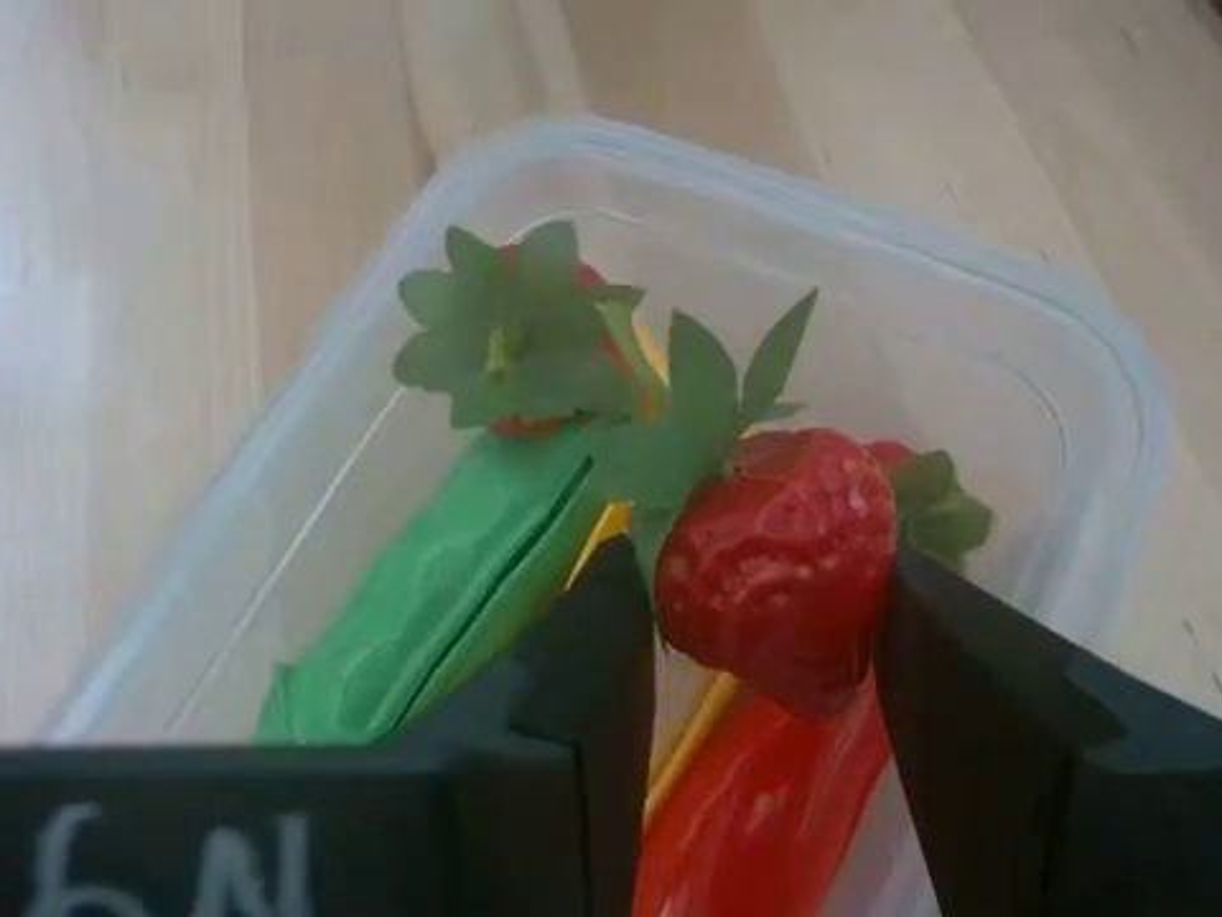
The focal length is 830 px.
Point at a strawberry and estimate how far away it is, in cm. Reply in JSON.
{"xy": [780, 594], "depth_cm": 8.7}
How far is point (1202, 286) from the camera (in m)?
0.175
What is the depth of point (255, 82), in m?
0.238
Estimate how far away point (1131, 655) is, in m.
0.152
